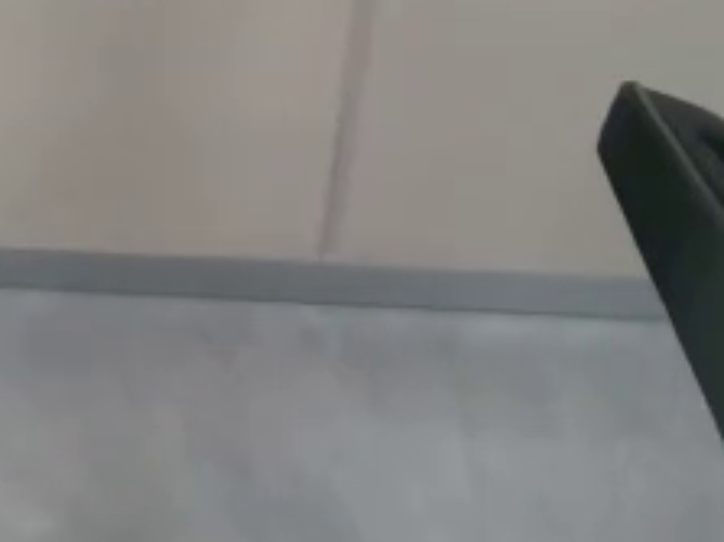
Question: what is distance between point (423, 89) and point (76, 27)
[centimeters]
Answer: around 22.3 centimeters

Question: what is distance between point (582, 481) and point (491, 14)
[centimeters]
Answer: around 36.7 centimeters

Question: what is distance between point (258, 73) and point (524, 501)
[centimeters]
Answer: around 37.3 centimeters

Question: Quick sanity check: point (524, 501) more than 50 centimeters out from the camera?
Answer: yes

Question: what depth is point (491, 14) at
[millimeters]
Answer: around 643 millimeters

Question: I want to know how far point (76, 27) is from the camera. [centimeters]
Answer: around 61.6 centimeters

